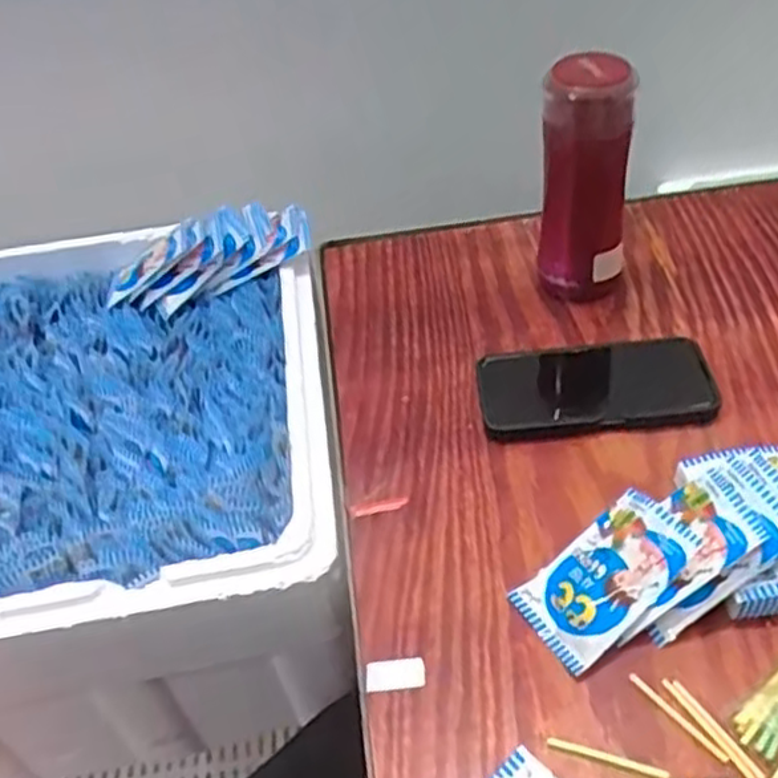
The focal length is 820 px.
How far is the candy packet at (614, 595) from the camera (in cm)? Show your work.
Endpoints: (539, 638), (677, 518)
Real span ≈ 10.6 cm
Span in the image = sqrt((677 - 539)^2 + (638 - 518)^2) = 183 px
Distance from the camera = focal length * real span / span in the image = 820 * 10.6 / 183 = 47.5 cm
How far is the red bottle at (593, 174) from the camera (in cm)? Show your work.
Endpoints: (592, 51), (579, 299)
Real span ≈ 19.3 cm
Span in the image = sqrt((592 - 579)^2 + (299 - 51)^2) = 248 px
Distance from the camera = focal length * real span / span in the image = 820 * 19.3 / 248 = 63.8 cm
